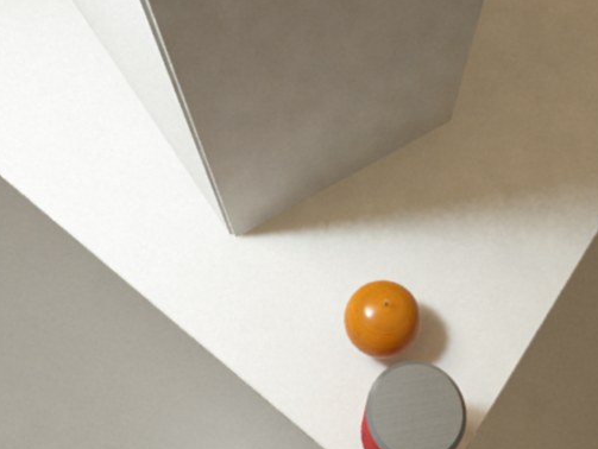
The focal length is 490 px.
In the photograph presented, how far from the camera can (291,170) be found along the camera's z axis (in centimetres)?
52.2

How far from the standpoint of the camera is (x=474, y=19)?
498 millimetres

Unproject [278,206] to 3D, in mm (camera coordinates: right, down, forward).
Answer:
(-22, -20, 559)

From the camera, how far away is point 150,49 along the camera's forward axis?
380 millimetres

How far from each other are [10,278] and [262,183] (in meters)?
1.297

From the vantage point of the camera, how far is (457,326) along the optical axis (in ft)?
1.591

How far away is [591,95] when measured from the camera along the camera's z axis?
2.094ft

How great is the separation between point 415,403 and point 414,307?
0.110 meters

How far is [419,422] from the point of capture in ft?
1.113

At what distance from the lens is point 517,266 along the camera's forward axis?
20.23 inches

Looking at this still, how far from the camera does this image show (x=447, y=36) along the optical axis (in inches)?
19.47

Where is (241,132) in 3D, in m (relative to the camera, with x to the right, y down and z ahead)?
(-0.048, -0.080, 0.441)

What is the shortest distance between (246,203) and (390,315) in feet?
0.633

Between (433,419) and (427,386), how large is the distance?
0.077 feet

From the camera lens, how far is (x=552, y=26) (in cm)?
71.5

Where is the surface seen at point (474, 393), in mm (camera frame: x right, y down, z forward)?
(167, 162, 449)
